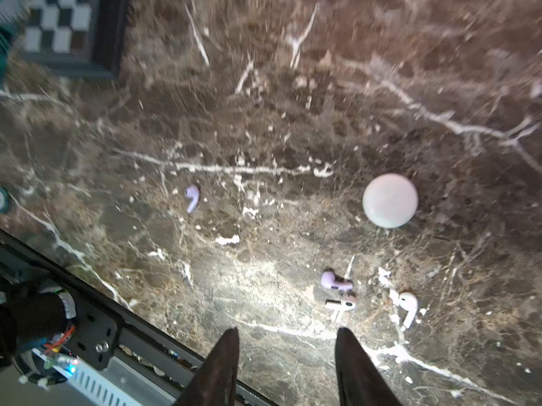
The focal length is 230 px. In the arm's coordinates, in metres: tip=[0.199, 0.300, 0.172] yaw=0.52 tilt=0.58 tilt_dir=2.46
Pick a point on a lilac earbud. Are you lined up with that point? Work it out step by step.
Lilac earbud: pixel (191, 193)
Spot straight below the gripper: (320, 269)
Gap right in the picture ≈ -0.156 m
Gap up in the picture ≈ 0.081 m
Picture right, in the arm's axes = (cos(yaw), sin(yaw)) = (cos(0.52), sin(0.52)) = (0.868, 0.497)
Picture up, in the arm's axes = (-sin(yaw), cos(yaw)) = (-0.497, 0.868)
Move = gap right × picture right + gap up × picture up = -0.156 × (0.868, 0.497) + 0.081 × (-0.497, 0.868) = (-0.176, -0.007) m
New position = tip + move = (0.199, 0.300) + (-0.176, -0.007) = (0.023, 0.293) m
Distance to move = √((-0.176)² + (-0.007)²) = 0.176 m
Lined up (within 0.02 m)? 0.176 ≥ 0.02, so no
